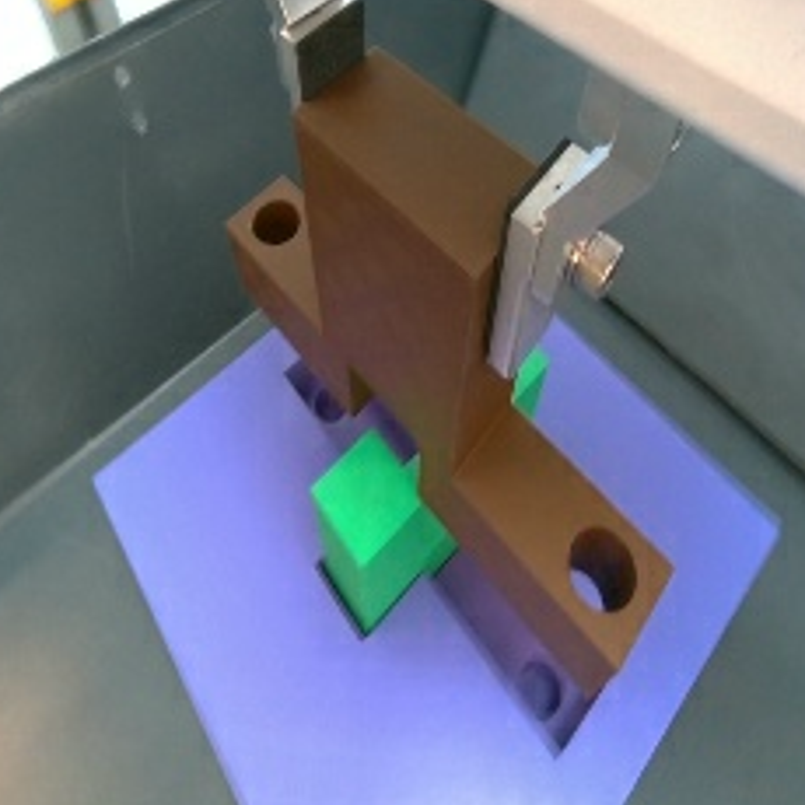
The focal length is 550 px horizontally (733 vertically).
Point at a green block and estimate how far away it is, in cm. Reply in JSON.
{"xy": [376, 512], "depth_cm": 19.5}
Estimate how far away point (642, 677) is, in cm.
21.9
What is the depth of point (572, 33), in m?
0.075
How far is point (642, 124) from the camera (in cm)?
9.1
